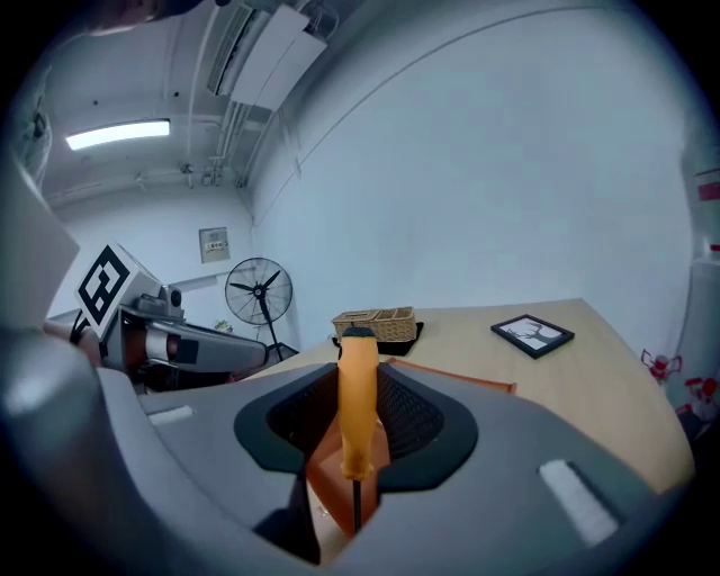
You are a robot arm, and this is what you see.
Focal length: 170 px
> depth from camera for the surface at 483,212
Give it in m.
0.573 m
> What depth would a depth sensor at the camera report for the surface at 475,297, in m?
0.666 m
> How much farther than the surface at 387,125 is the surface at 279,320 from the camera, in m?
1.687 m
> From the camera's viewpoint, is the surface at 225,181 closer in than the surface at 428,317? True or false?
false
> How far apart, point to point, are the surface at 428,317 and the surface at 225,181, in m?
3.554 m
